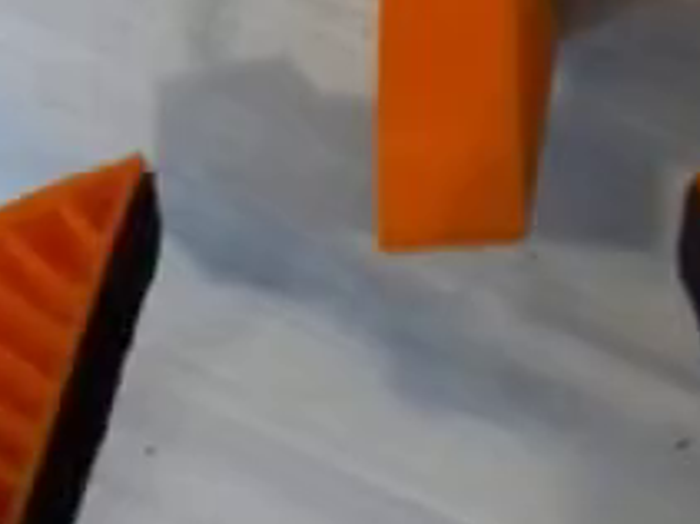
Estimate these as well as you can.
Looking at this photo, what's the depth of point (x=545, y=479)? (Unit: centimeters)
27.5cm
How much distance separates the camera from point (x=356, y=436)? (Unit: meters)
0.280m
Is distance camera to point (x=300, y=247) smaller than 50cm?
yes
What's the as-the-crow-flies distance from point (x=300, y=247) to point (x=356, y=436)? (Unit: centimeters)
4.8cm
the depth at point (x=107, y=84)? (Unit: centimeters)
25.6cm
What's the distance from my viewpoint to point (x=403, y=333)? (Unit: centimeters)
26.6cm
